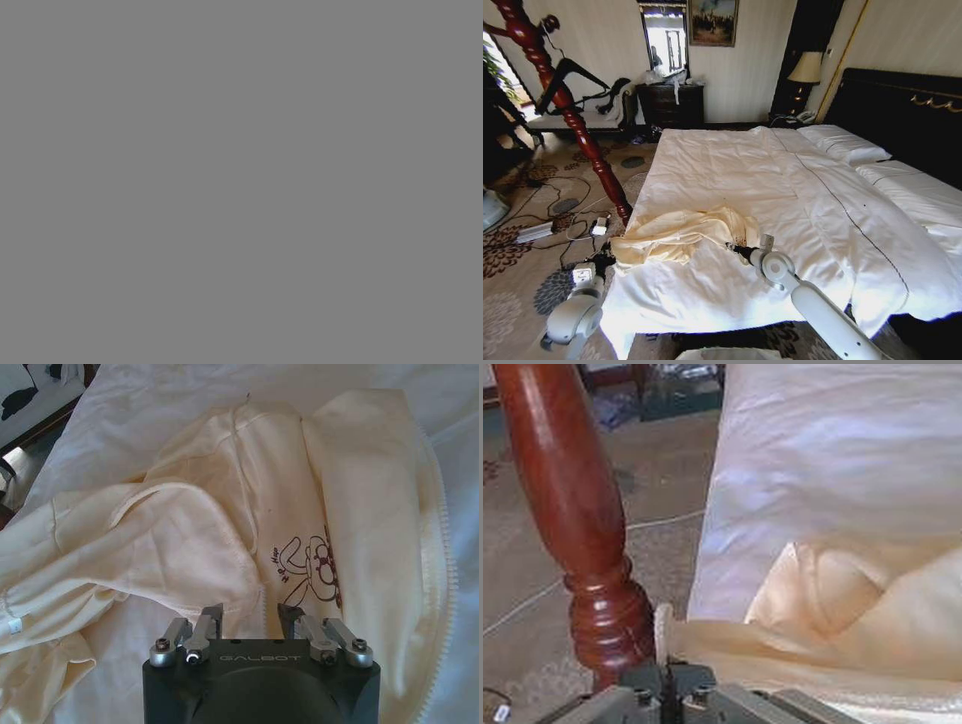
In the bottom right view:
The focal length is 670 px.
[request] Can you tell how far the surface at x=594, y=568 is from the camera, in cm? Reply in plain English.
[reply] In this image, the depth of the surface at x=594, y=568 is roughly 71.5 cm.
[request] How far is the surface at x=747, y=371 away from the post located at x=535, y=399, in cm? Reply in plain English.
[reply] Measured in 3D, the distance from the surface at x=747, y=371 to the post located at x=535, y=399 is 45.8 cm.
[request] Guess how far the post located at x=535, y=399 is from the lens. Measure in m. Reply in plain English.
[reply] Seen from the camera, the post located at x=535, y=399 lies at a depth of 0.623 m.
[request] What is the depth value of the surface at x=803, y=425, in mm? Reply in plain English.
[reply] Relative to the camera, the surface at x=803, y=425 sits at a depth of 742 mm.
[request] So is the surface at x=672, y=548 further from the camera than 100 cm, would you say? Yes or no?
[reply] Yes
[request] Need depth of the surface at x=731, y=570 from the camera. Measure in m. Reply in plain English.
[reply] The surface at x=731, y=570 lies at roughly 0.520 m from the camera.
